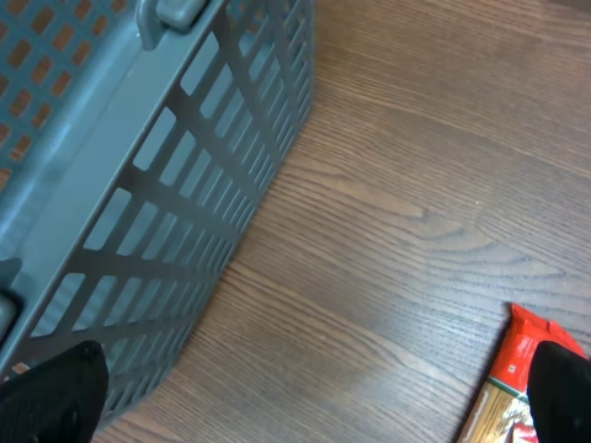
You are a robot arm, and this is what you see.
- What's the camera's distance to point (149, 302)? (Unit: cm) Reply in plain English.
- Approximately 23 cm.
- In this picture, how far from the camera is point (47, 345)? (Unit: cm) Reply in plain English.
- About 15 cm.
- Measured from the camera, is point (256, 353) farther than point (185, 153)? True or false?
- true
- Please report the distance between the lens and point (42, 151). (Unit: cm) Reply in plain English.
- About 41 cm from the camera.
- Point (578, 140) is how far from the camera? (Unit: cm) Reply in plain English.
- About 36 cm.
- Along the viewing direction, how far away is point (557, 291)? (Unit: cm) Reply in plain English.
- Point (557, 291) sits about 34 cm away.
